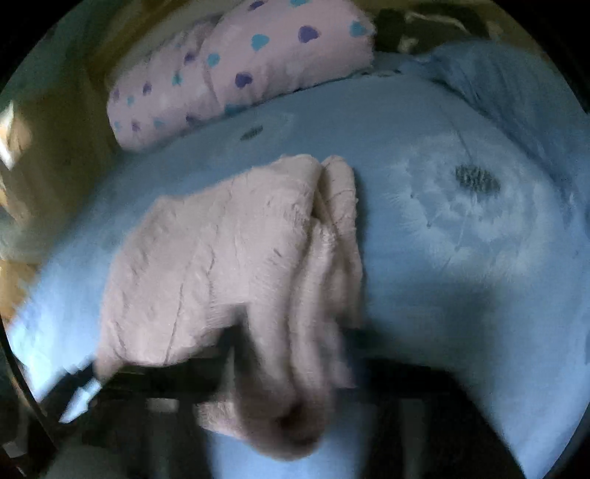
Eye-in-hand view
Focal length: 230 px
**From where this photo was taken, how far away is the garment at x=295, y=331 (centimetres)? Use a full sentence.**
The depth of the garment at x=295, y=331 is 10.0 cm.

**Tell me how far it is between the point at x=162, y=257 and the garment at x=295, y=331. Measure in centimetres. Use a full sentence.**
Taking depth into account, the point at x=162, y=257 and the garment at x=295, y=331 are 12.7 cm apart.

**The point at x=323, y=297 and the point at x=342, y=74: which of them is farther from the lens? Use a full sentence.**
Measured from the camera, the farther of the point at x=323, y=297 and the point at x=342, y=74 is the point at x=342, y=74.

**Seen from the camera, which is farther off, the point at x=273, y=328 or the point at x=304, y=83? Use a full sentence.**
From the camera's viewpoint, the farther of the point at x=273, y=328 and the point at x=304, y=83 is the point at x=304, y=83.

